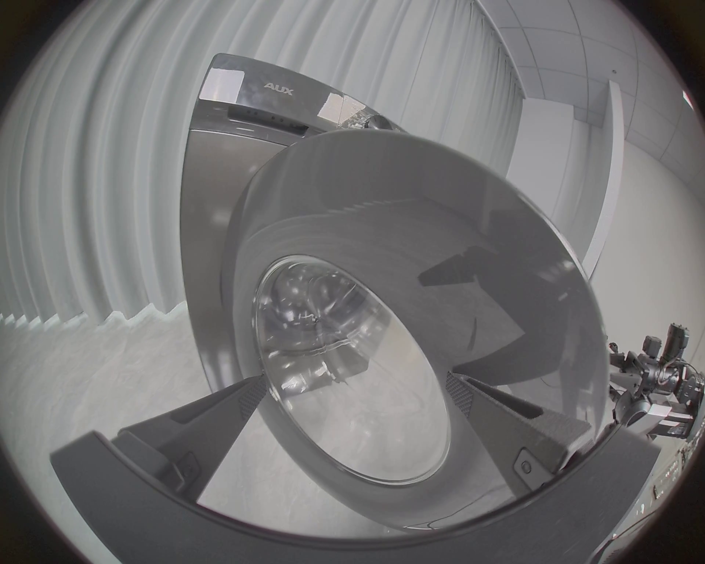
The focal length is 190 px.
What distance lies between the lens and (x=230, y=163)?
222mm

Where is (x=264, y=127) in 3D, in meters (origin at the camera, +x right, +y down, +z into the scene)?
(-0.126, -0.225, 0.217)

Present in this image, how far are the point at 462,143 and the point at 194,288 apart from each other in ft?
5.890

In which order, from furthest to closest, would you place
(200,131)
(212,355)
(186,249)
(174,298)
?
(174,298) → (212,355) → (186,249) → (200,131)

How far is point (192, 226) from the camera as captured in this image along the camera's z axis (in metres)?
0.236

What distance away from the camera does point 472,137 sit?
1.162 metres

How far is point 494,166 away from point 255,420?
8.610ft

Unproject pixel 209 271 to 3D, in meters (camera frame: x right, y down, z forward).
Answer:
(-0.243, -0.018, 0.282)

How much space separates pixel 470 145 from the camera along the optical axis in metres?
1.192

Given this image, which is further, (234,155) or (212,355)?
(212,355)

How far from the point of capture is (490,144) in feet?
4.285

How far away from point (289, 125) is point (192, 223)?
21.0 cm

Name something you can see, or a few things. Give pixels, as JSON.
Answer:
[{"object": "door", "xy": [412, 221]}]

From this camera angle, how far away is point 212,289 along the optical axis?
0.980 feet

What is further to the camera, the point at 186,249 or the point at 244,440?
the point at 244,440

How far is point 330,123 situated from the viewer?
0.833ft

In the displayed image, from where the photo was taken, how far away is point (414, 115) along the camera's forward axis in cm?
86.1

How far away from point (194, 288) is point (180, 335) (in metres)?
0.625
